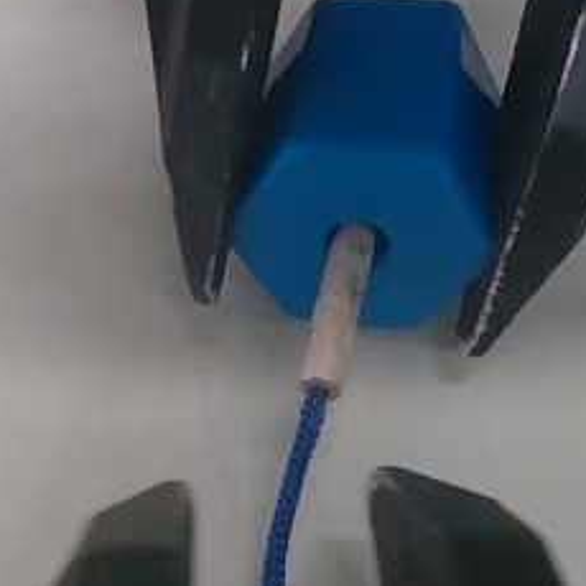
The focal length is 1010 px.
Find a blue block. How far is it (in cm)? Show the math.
Location: (378, 126)
Endpoints: (255, 154), (486, 168)
Size in pixels = √((486 − 255)² + (168 − 154)²) = 231 px
True size ≈ 2.5 cm
Distance = focal length × true size ÷ size in pixels = 1010 × 2.5 ÷ 231 = 10.9 cm
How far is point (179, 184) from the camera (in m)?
0.110
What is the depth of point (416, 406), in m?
0.122
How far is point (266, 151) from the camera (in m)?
0.109
